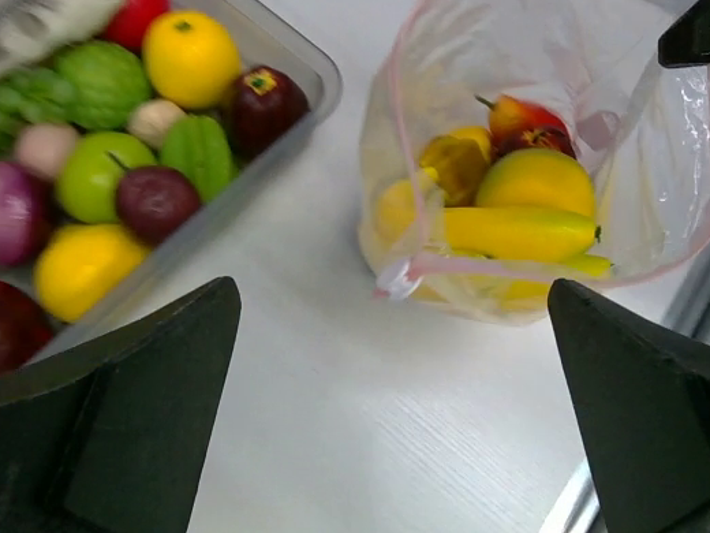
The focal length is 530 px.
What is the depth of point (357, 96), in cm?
52.8
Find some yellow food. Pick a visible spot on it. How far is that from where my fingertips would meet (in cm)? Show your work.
Where the fingertips would meet: at (397, 295), depth: about 14.9 cm
Yellow food: at (534, 176), depth: about 31.3 cm
Forward = object depth - fingertip depth = 31.3 - 14.9 = 16.4 cm
Right of the fingertips: about 7.8 cm
Down from the fingertips: about -4.8 cm
Total distance = sqrt(forward^2 + right^2 + down^2) = sqrt(16.4^2 + 7.8^2 + (-4.8)^2) = 18.8 cm
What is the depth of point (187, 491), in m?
0.114
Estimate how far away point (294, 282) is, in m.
0.449
